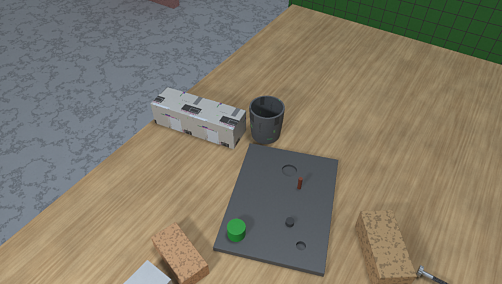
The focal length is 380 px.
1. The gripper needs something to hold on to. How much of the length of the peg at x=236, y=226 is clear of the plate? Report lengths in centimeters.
2 cm
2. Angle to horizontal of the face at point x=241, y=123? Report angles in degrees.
89 degrees
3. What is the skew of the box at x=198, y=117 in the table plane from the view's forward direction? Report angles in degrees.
67 degrees
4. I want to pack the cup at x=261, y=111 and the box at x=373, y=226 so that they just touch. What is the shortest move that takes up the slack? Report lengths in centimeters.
19 cm
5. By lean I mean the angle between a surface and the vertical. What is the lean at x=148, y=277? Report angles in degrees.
90 degrees
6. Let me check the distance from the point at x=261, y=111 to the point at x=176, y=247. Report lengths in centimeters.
27 cm
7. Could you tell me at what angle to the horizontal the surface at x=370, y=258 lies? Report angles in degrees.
90 degrees
